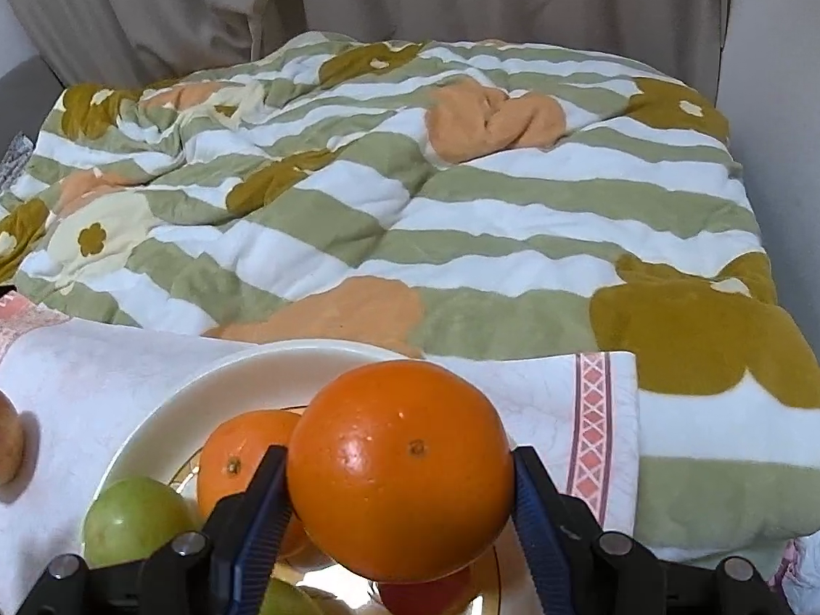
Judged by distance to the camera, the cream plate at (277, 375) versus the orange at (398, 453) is farther.
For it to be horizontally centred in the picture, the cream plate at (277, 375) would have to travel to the right.
